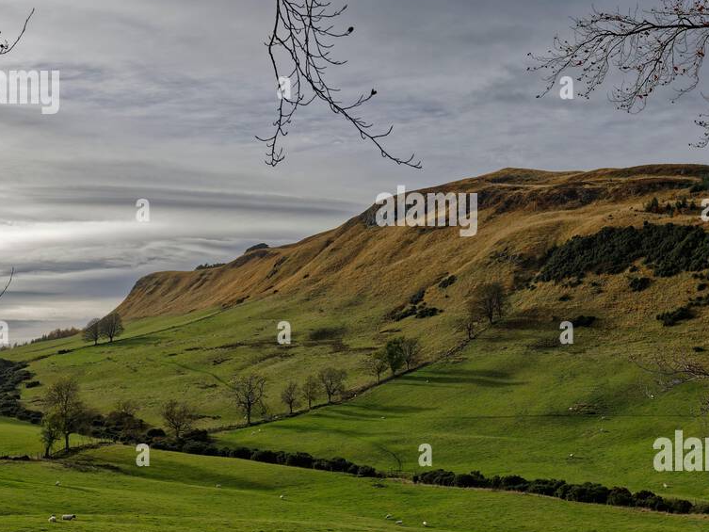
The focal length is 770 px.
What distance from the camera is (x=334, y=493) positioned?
5275 cm

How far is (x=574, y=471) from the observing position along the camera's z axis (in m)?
56.0

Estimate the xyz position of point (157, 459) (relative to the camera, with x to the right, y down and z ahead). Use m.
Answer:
(-15.59, 15.44, 63.85)

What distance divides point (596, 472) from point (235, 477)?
2654 centimetres

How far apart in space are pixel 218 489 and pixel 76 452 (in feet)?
55.2

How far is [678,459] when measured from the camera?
53747 millimetres

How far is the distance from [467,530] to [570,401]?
119 feet

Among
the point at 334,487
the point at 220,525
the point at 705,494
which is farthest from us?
the point at 334,487

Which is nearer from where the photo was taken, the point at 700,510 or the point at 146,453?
the point at 700,510

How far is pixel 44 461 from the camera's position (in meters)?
60.0

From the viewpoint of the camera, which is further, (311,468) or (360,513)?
(311,468)

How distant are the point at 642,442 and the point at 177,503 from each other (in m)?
36.9

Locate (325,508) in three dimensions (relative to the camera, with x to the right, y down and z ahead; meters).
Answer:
(-1.66, 14.65, 47.19)

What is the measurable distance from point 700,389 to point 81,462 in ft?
171

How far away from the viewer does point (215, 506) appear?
45830 millimetres

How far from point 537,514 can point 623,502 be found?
6126 mm

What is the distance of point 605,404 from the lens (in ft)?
237

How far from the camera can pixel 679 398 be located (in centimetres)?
6872

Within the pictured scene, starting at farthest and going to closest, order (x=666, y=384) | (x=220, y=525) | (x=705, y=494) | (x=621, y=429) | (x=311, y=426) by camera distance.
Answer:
(x=311, y=426)
(x=621, y=429)
(x=705, y=494)
(x=220, y=525)
(x=666, y=384)

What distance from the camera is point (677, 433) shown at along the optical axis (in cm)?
5926

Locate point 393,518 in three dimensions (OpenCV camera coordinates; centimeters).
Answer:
(231, 1451, 4461)

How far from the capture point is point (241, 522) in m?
37.8
